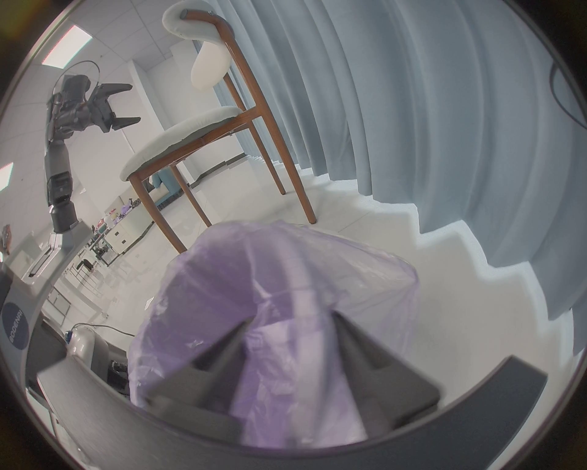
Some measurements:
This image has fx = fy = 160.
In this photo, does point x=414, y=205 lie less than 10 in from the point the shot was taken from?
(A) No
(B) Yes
A
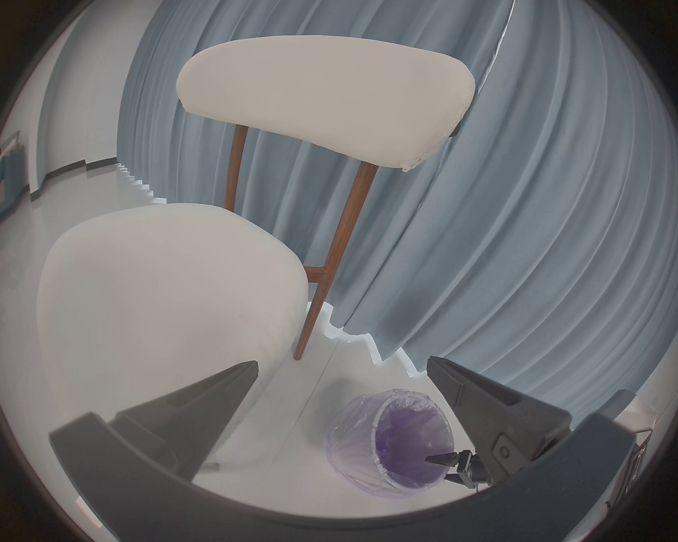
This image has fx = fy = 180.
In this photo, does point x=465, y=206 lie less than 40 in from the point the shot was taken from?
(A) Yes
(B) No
A
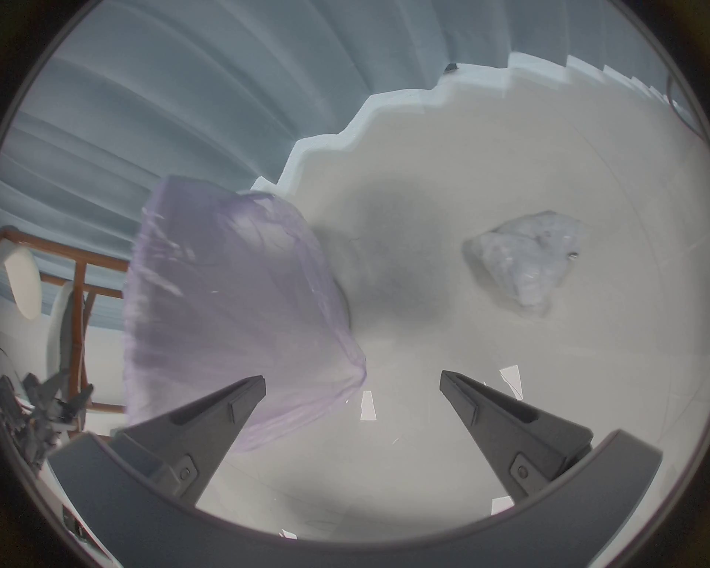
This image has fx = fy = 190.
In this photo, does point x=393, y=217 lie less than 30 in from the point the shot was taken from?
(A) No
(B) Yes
B
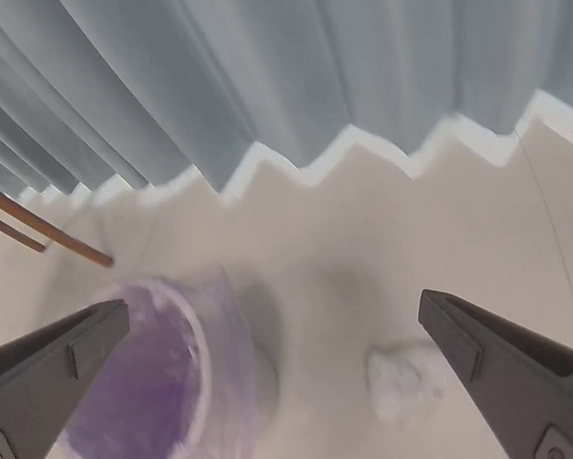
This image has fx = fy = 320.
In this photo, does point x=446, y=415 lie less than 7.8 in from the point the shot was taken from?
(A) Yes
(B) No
B
